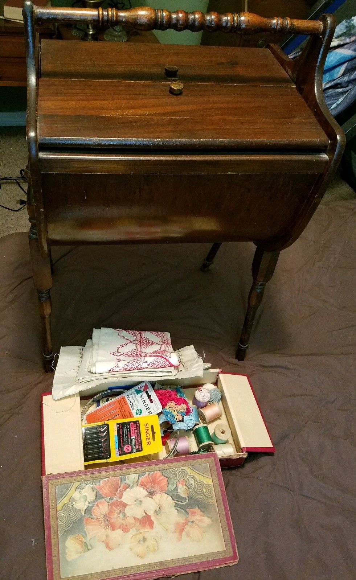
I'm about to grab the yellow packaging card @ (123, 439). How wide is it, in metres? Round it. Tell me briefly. The yellow packaging card @ (123, 439) has a width of 0.06 metres.
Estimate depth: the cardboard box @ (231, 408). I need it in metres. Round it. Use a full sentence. From the lens, the cardboard box @ (231, 408) is about 1.04 metres away.
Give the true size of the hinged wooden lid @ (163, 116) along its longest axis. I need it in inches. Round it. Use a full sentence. The true length of the hinged wooden lid @ (163, 116), not its pixel size, is 14 inches.
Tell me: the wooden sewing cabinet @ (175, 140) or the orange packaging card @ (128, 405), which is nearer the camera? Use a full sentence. Of the orange packaging card @ (128, 405) and the wooden sewing cabinet @ (175, 140), the one nearer the lens is the wooden sewing cabinet.
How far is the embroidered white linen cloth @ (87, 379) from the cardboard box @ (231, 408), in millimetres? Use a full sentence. The straight-line distance between the embroidered white linen cloth @ (87, 379) and the cardboard box @ (231, 408) is 238 millimetres.
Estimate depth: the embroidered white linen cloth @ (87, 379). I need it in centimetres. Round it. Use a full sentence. The distance between the lens and the embroidered white linen cloth @ (87, 379) is 99 centimetres.
